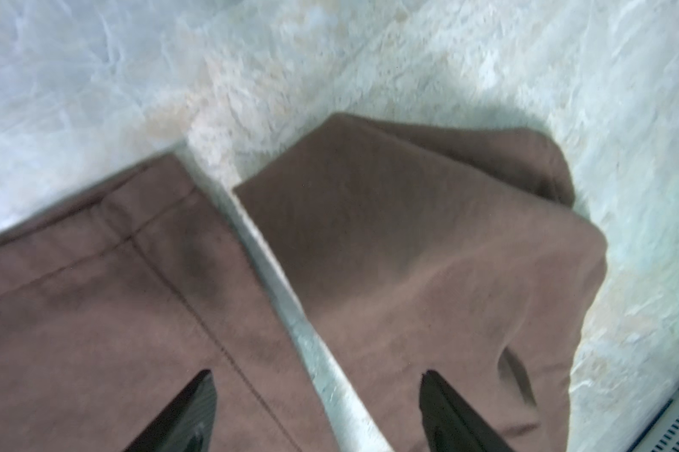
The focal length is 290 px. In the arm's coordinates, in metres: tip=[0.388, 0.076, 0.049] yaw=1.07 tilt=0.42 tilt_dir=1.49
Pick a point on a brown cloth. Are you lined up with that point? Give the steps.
Brown cloth: pixel (74, 321)
Spot straight below the gripper: (280, 313)
Gap right in the image ≈ -0.073 m
Gap up in the image ≈ 0.014 m (measured in the arm's xy plane; from this camera angle, the point appears below the landing spot)
Image right, in the arm's axes = (cos(yaw), sin(yaw)) = (cos(1.07), sin(1.07)) = (0.480, 0.877)
Image up, in the arm's axes = (-sin(yaw), cos(yaw)) = (-0.877, 0.480)
Move = gap right × image right + gap up × image up = -0.073 × (0.480, 0.877) + 0.014 × (-0.877, 0.480) = (-0.047, -0.057) m
Target = tip + move = (0.388, 0.076) + (-0.047, -0.057) = (0.341, 0.019) m
Length of the move = √((-0.047)² + (-0.057)²) = 0.074 m
Lined up (within 0.02 m)? 0.074 ≥ 0.02, so no
